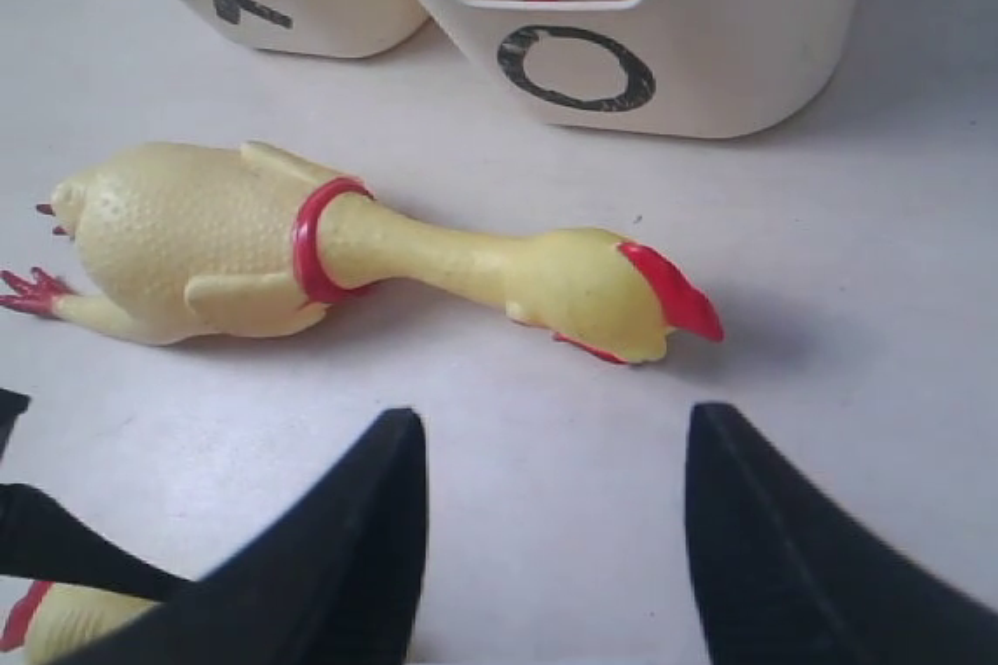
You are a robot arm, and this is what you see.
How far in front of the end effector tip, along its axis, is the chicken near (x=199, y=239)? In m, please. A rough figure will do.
0.22 metres
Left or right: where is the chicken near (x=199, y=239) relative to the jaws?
left
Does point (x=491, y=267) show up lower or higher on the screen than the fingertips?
higher
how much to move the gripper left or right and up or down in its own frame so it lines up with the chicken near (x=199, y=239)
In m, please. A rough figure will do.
left 0.14 metres / down 0.05 metres
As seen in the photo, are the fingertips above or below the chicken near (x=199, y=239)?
below
